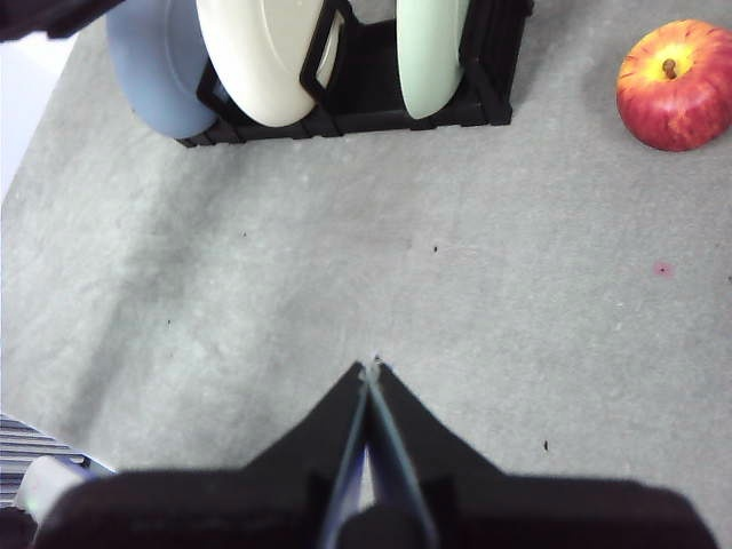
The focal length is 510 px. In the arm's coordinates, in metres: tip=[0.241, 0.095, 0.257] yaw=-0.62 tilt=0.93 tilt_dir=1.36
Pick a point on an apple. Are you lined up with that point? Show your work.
Apple: at (675, 77)
Going straight down, the gripper lands at: (563, 477)
Gap right in the image ~ 0.108 m
Gap up in the image ~ 0.212 m
Image right, in the arm's axes = (cos(yaw), sin(yaw)) = (cos(-0.62), sin(-0.62)) = (0.814, -0.581)
Image up, in the arm's axes = (-sin(yaw), cos(yaw)) = (0.581, 0.814)
Move = gap right * image right + gap up * image up = 0.108 * (0.814, -0.581) + 0.212 * (0.581, 0.814) = (0.211, 0.110) m
Goal = tip + move = (0.241, 0.095) + (0.211, 0.110) = (0.452, 0.205) m
Length of the move = sqrt(0.211**2 + 0.110**2) = 0.238 m
Lined up (within 0.02 m)? 0.238 >= 0.02, so no
